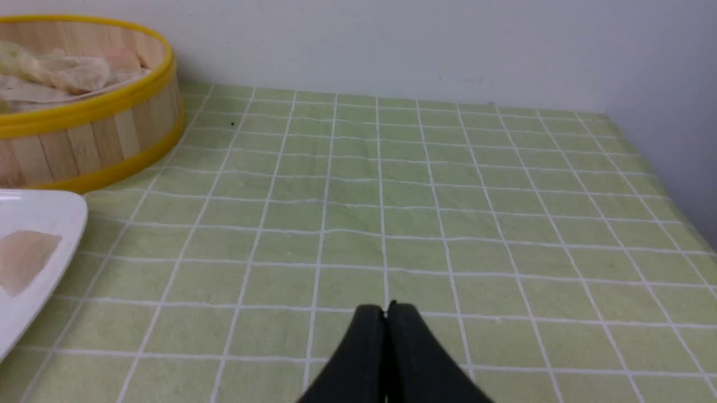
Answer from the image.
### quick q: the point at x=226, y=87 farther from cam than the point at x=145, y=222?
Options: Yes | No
Yes

